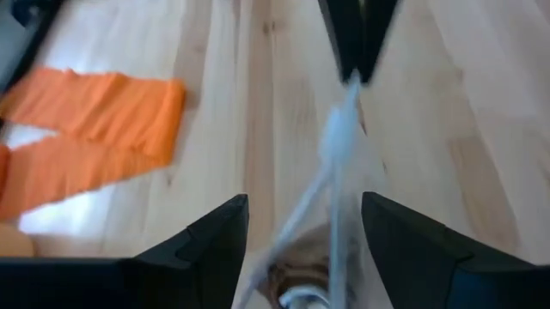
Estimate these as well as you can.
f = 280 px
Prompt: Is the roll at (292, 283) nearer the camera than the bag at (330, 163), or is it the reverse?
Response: The roll

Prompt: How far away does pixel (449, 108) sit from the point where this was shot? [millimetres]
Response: 248 millimetres

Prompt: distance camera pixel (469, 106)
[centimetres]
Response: 24.4 centimetres

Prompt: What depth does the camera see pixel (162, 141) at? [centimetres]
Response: 30.4 centimetres

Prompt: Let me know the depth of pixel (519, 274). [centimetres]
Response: 4.4 centimetres

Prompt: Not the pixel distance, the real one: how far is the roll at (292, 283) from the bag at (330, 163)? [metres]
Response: 0.104 metres

